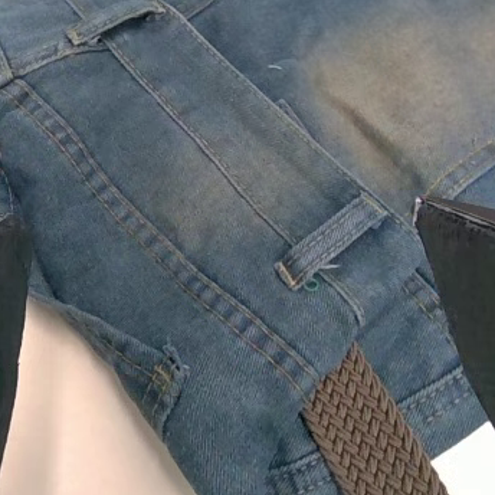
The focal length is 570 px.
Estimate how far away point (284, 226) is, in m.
0.227
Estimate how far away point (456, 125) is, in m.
0.276
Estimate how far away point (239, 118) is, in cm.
25.9
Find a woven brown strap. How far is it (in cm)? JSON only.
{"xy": [387, 478], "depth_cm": 18.4}
